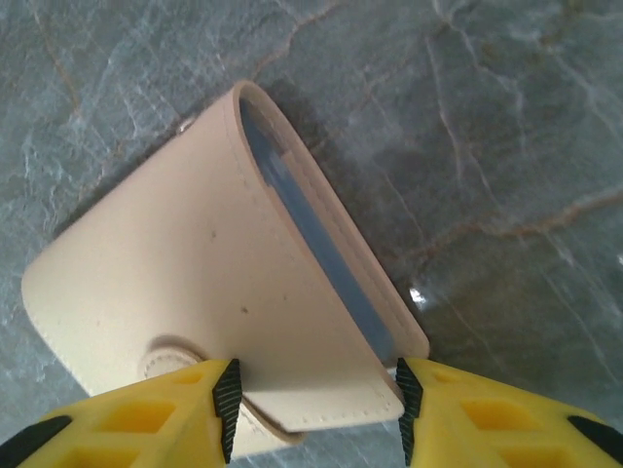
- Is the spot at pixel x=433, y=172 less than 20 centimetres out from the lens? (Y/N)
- Y.
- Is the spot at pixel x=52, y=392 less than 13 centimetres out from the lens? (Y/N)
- N.
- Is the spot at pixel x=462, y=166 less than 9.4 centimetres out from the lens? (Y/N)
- Y.
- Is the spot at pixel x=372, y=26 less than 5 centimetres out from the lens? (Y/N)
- N.
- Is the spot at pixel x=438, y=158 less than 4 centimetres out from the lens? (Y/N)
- N.
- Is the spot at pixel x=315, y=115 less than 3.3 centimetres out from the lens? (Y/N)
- N.
